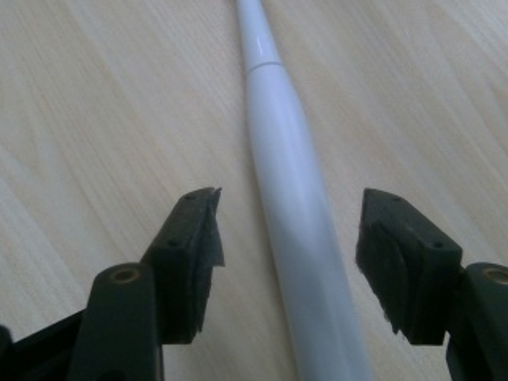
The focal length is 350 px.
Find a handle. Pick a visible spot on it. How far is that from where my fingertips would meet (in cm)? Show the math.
Where the fingertips would meet: at (283, 216), depth ≈ 11.2 cm
Handle: at (300, 230), depth ≈ 10.9 cm
Forward = object depth - fingertip depth = 10.9 - 11.2 = -0.3 cm
Right of the fingertips ≈ 0.5 cm
Down from the fingertips ≈ 0.4 cm
Straight-line distance = √(forward² + right² + down²) = √((-0.3)² + 0.5² + 0.4²) = 0.7 cm
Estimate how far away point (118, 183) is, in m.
0.145
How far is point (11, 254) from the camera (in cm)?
13.8
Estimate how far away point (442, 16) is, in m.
0.168
